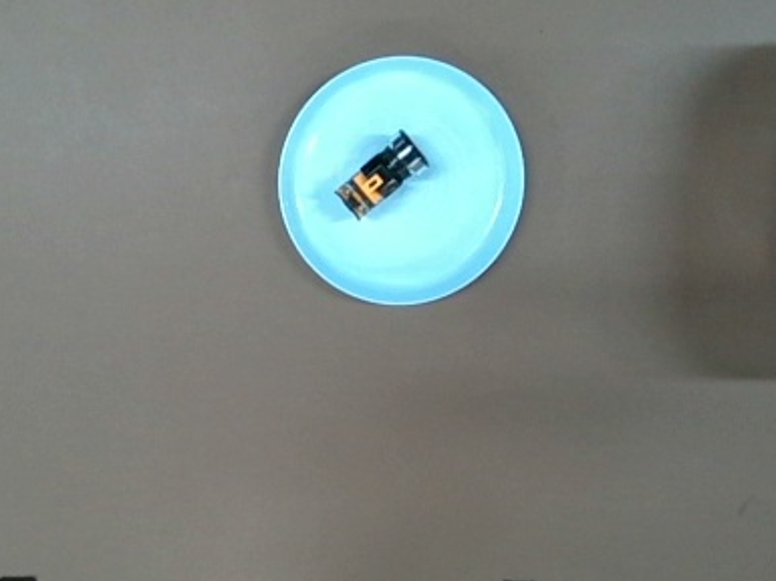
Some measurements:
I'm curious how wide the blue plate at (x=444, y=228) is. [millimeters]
187 mm
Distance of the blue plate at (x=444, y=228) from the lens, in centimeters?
61.0 cm
